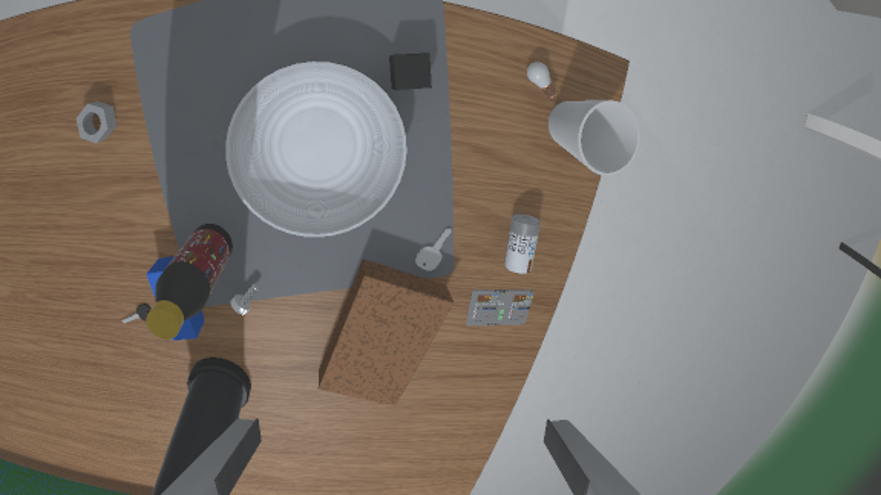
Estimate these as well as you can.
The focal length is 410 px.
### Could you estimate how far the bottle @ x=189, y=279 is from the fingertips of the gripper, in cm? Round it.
It's 28 cm.

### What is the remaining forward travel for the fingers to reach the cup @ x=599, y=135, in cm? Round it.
Approximately 31 cm.

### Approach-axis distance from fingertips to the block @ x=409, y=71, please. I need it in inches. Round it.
Approximately 10 in.

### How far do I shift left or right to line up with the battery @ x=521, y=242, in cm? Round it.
Something like 13 cm right.

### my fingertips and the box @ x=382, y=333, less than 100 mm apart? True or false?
False.

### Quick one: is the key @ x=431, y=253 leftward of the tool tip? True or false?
False.

